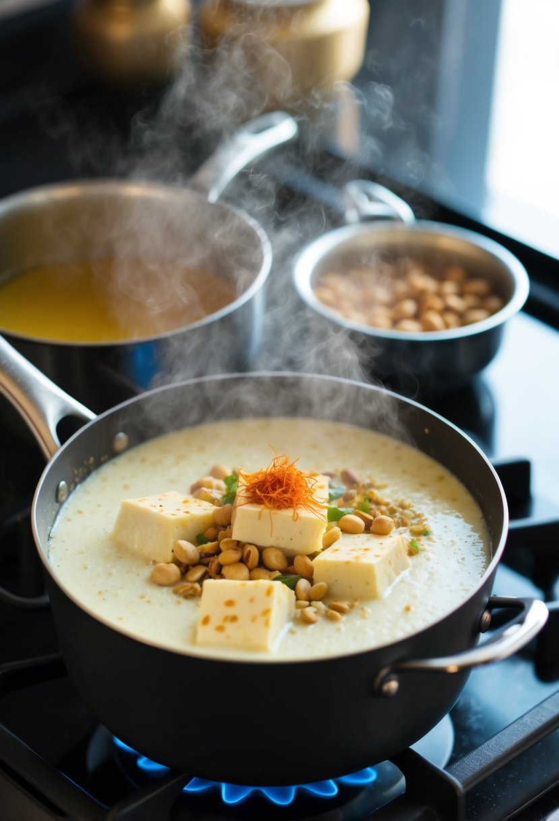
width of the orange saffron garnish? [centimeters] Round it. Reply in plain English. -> It measures about 4cm.
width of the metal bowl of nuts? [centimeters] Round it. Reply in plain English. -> It measures about 16cm.
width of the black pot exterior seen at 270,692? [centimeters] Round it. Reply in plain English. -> It measures about 20cm.
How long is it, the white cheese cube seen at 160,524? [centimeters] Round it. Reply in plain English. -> I'd guess 5cm.
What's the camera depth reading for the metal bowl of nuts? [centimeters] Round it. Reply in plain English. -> Close to 108cm.
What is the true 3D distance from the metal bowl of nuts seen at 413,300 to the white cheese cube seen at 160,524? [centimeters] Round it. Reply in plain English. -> Straight line: 37cm.
